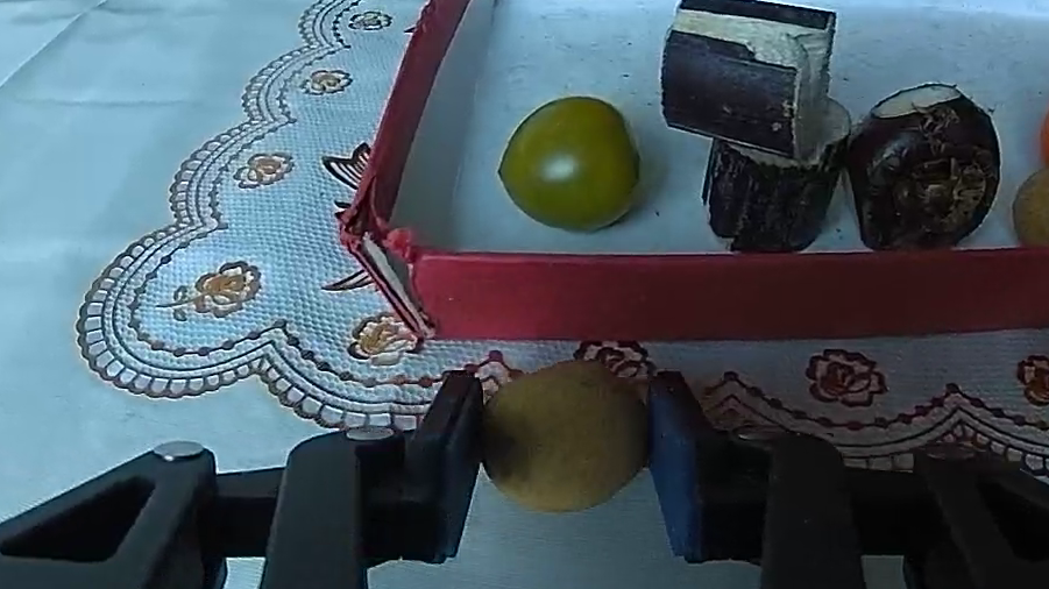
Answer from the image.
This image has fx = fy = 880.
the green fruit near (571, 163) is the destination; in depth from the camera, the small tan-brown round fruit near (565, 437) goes farther
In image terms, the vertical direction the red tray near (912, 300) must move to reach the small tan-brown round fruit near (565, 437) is down.
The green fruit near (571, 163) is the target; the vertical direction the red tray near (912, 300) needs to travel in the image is up.
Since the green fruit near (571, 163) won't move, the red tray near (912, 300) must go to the left in the image to meet it.
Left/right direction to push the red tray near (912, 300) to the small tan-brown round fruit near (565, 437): left.
